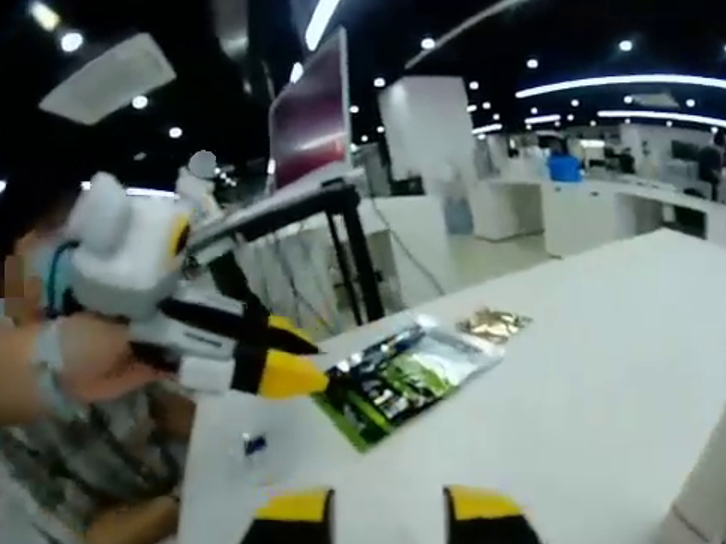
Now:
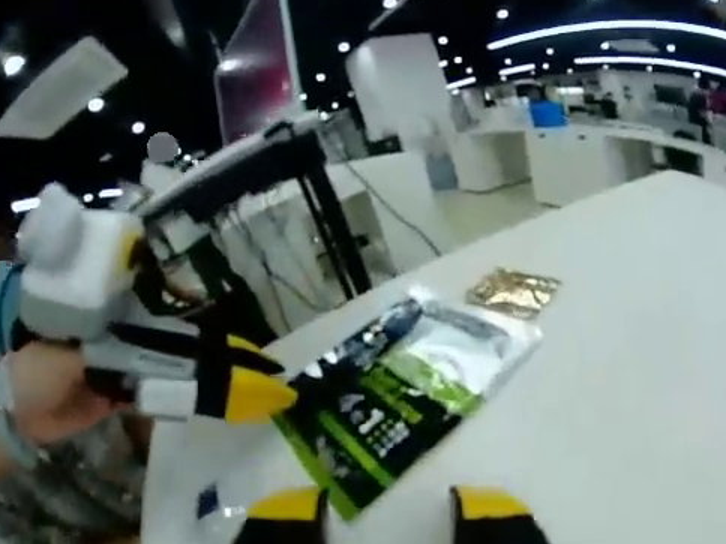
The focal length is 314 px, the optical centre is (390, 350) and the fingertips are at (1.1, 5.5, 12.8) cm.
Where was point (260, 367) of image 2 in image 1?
[296, 350]
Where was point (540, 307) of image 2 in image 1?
[509, 336]
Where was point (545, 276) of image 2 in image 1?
[519, 315]
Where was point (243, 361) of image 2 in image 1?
[281, 343]
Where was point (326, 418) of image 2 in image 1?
[353, 395]
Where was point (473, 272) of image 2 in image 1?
[466, 308]
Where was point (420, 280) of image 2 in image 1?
[425, 312]
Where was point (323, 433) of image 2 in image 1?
[350, 404]
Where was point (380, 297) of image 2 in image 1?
[391, 323]
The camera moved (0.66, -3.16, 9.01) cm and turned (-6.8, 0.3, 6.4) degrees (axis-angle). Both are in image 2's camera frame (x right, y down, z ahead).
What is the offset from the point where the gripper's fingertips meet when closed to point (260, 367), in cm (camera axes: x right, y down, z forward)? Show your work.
In image 1: (296, 350)
Lens distortion: too large to triangulate
Estimated depth ≈ 21.3 cm
Right of the camera ≈ -9.4 cm
Down from the camera ≈ 1.3 cm
Offset = (right, down, depth) - fingertips = (-9.4, 1.3, 21.3) - (1.1, 5.5, 12.8) = (-10.5, -4.2, 8.5) cm
Is that point where the fingertips would close? no
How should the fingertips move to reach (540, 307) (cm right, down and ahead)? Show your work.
In image 1: (509, 336)
Lens distortion: too large to triangulate
Estimated depth ≈ 20.8 cm
Right of the camera ≈ 10.9 cm
Down from the camera ≈ -3.1 cm
Offset = (right, down, depth) - fingertips = (10.9, -3.1, 20.8) - (1.1, 5.5, 12.8) = (9.8, -8.6, 8.0) cm
Is that point where the fingertips would close? no
